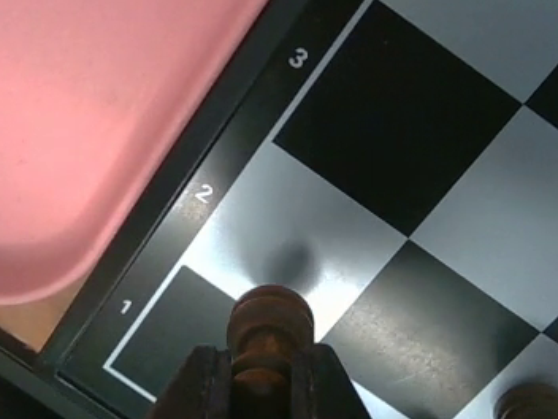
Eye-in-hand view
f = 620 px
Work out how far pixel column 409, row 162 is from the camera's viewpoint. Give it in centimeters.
roughly 11.3 centimeters
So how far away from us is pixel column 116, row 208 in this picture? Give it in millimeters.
roughly 126 millimeters
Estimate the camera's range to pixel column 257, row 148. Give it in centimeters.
roughly 11.6 centimeters
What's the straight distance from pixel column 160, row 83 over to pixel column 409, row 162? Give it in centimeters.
roughly 5.3 centimeters
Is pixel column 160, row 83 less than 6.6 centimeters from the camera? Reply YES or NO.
NO
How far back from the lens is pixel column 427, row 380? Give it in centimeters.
roughly 12.9 centimeters
